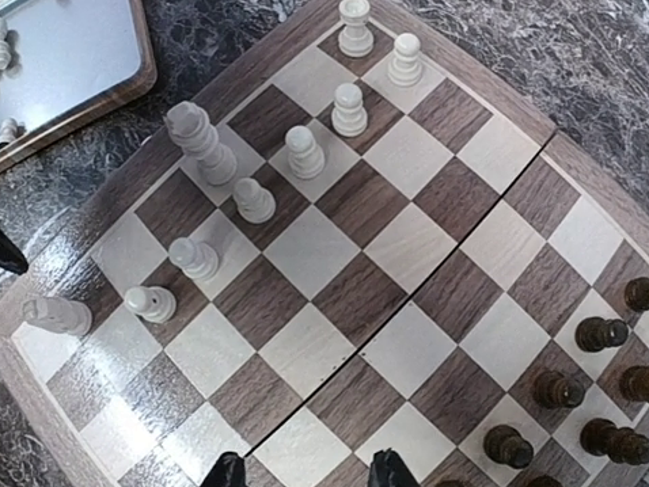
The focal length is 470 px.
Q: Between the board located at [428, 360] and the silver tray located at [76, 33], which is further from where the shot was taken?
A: Probably the silver tray.
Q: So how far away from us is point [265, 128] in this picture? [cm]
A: I'd estimate 21.4 centimetres.
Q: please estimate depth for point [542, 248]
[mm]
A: It's about 191 millimetres away.
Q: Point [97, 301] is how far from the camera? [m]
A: 0.200 metres.
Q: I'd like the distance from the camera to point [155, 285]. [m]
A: Roughly 0.199 metres from the viewpoint.
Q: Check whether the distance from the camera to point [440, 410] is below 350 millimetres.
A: Yes
